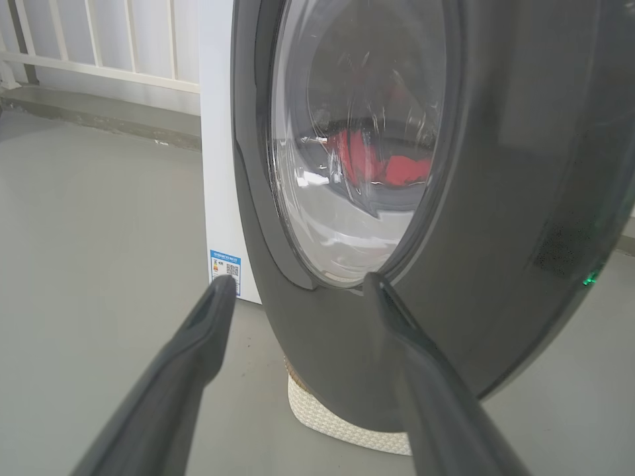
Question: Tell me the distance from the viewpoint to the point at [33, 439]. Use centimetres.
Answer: roughly 42.5 centimetres

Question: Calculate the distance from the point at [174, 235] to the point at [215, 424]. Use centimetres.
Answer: roughly 50.6 centimetres

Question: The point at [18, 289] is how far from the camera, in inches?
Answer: roughly 24.7 inches

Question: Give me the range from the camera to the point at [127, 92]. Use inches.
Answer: roughly 51.2 inches

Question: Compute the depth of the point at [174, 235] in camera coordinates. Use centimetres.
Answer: roughly 83.9 centimetres

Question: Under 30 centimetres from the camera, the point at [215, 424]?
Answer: no

